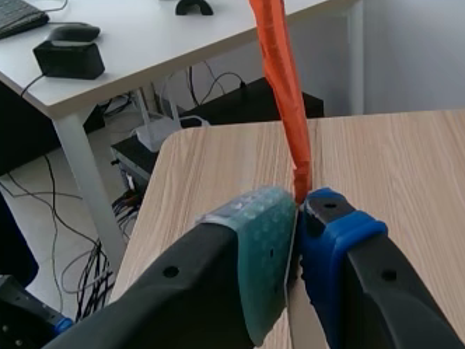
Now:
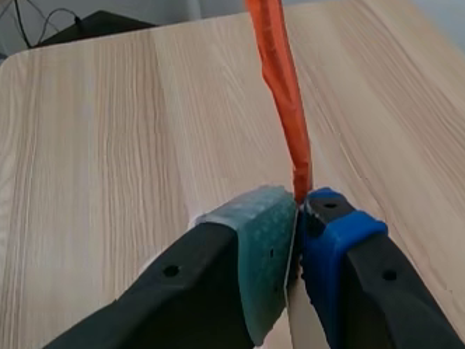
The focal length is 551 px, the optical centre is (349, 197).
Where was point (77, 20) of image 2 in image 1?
[242, 85]
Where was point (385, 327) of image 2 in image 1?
on the gripper
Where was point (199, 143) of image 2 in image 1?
hidden
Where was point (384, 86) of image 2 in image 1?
out of view
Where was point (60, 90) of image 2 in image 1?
[217, 179]
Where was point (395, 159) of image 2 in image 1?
out of view
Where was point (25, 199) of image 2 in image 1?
hidden
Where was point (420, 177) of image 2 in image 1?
out of view
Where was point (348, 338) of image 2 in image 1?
on the gripper
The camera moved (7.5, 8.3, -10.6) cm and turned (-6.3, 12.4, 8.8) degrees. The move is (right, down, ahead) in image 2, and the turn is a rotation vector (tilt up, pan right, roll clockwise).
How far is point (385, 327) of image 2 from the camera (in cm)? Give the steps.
Match in image 1: it moves with the camera, so can't triangulate
Depth by eye ~ 7.7 cm
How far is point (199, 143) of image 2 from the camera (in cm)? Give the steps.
Match in image 1: hidden, so can't triangulate
Depth by eye ~ 61.8 cm
